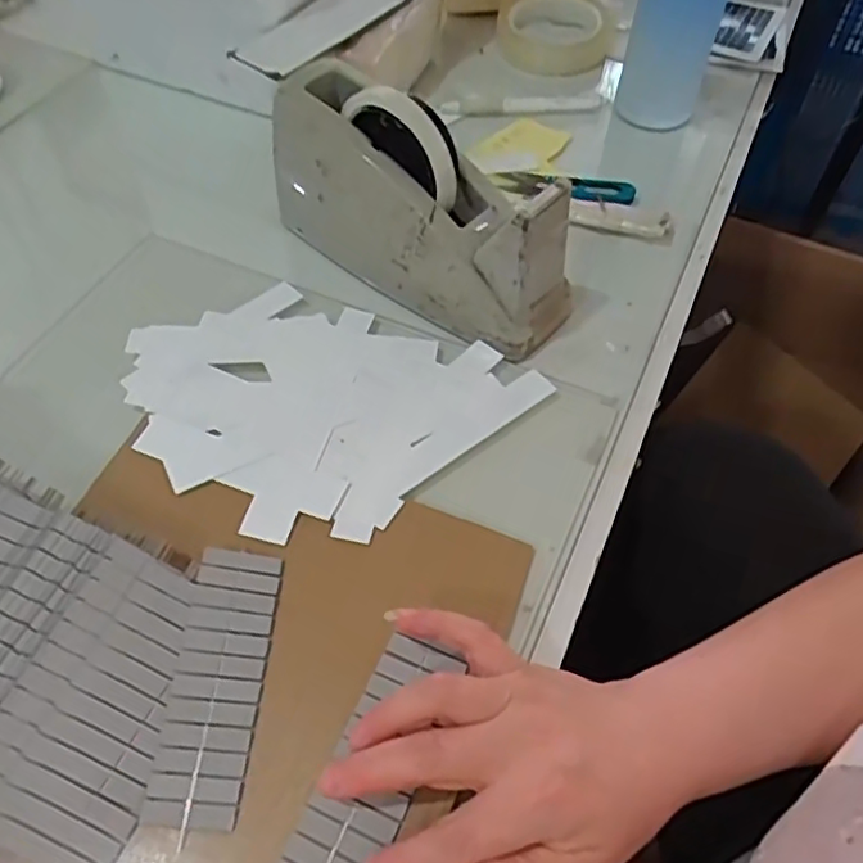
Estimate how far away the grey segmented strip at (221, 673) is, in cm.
35.2
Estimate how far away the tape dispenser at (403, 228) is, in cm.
48.2
